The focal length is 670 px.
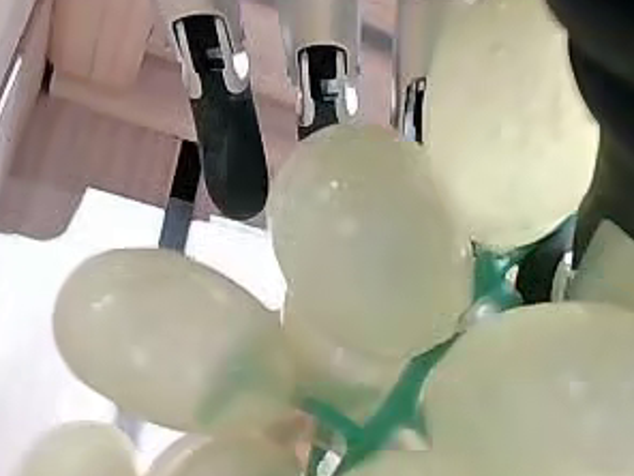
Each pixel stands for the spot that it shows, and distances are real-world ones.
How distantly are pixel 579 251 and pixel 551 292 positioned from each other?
16 millimetres

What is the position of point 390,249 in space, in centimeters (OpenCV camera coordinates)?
(1.0, 0.2, 9.4)

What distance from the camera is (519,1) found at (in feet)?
0.312

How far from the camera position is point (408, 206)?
95 millimetres

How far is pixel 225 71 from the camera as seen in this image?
0.480 ft

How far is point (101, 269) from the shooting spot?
11.0 cm

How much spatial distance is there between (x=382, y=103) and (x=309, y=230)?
7.66 inches

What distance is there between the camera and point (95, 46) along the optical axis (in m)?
0.250

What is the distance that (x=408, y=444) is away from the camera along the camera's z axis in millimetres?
98

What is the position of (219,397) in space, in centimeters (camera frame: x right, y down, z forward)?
(-1.4, 2.4, 10.1)

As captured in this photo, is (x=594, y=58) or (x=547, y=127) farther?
(x=547, y=127)

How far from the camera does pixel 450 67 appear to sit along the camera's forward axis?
0.103m

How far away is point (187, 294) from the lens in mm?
107

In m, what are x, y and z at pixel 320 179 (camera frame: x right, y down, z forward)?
(0.001, -0.008, 0.098)

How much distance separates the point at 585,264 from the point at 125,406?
70mm

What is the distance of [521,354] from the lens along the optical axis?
0.086 meters

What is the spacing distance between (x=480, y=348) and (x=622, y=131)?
40 mm

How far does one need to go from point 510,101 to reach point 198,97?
8.0 cm
